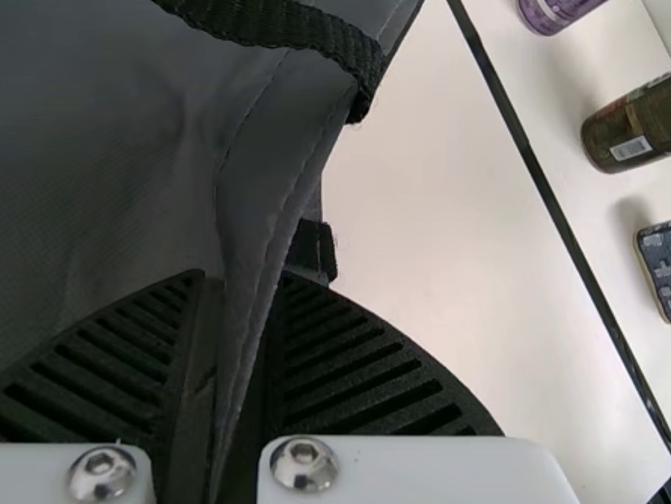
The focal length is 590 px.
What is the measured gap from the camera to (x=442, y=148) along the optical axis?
473 mm

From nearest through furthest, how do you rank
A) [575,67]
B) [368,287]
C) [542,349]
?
[368,287] → [542,349] → [575,67]

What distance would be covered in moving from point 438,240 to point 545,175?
0.482ft

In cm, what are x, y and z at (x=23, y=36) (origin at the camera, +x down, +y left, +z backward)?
(-9.3, 13.5, -23.9)

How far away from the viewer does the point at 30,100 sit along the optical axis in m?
0.235

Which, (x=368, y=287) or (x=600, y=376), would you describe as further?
(x=600, y=376)

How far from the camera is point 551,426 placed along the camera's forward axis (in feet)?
1.531

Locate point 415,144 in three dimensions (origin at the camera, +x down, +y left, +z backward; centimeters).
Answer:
(-8.3, -6.1, -46.0)

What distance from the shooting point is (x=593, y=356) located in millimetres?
509

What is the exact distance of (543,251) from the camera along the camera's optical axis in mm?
507

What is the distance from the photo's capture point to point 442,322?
0.433m

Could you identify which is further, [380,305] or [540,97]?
[540,97]

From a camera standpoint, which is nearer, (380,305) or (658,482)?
(380,305)

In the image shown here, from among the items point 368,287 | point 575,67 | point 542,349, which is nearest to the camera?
point 368,287

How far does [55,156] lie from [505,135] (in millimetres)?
390

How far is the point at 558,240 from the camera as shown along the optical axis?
0.521 metres

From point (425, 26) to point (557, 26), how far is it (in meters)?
0.153

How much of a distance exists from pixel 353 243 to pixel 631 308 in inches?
11.54

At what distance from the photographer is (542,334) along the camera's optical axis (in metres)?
0.484

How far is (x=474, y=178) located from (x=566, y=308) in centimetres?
13.3

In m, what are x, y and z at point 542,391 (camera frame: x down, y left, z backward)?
(0.107, -0.157, -0.469)

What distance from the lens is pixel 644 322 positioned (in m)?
0.556

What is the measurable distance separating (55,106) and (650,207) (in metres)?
0.562
